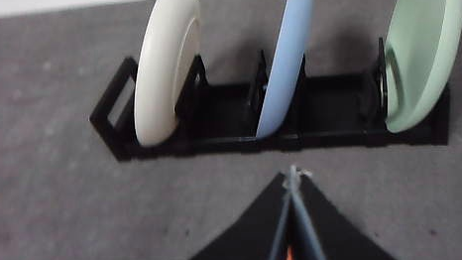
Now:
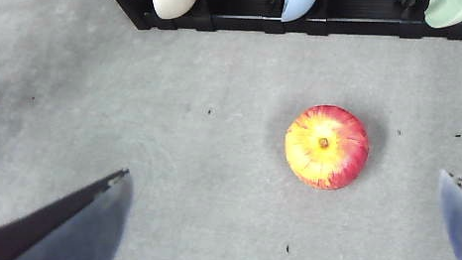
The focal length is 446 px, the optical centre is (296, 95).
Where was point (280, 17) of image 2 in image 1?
[254, 136]
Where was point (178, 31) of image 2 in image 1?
[158, 159]
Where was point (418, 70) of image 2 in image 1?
[387, 175]
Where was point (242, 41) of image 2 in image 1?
[219, 163]
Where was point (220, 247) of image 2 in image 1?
out of view
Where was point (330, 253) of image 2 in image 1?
out of view
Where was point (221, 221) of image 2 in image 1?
out of view
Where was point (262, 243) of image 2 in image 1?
out of view
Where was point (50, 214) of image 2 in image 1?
on the gripper
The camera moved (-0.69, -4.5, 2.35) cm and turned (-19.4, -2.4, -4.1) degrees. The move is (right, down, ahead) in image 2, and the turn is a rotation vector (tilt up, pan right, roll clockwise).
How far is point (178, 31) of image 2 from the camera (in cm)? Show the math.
In image 1: (158, 159)
Lens distortion: small
Corrected for the turn = (158, 159) rotated by (19.4, 2.4, 4.1) degrees = (178, -3)
Disparity in y = -3 − 31 = -34 px
Pixels from centre = -3 − 95 = -98 px
Depth = (focal length × move down − pixels from centre × move ahead) / disparity = (446 × (-4.5) − (-98) × 2.35) / (-34) = (-2007 − (-230.3)) / (-34) = -1776.7 / (-34) = 52.3 cm
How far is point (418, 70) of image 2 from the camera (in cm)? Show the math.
In image 1: (387, 175)
Lens distortion: small
Corrected for the turn = (387, 175) rotated by (19.4, 2.4, 4.1) degrees = (406, 30)
Disparity in y = 30 − 70 = -40 px
Pixels from centre = 30 − 95 = -65 px
Depth = (focal length × move down − pixels from centre × move ahead) / disparity = (446 × (-4.5) − (-65) × 2.35) / (-40) = (-2007 − (-152.75)) / (-40) = -1854.25 / (-40) = 46.4 cm
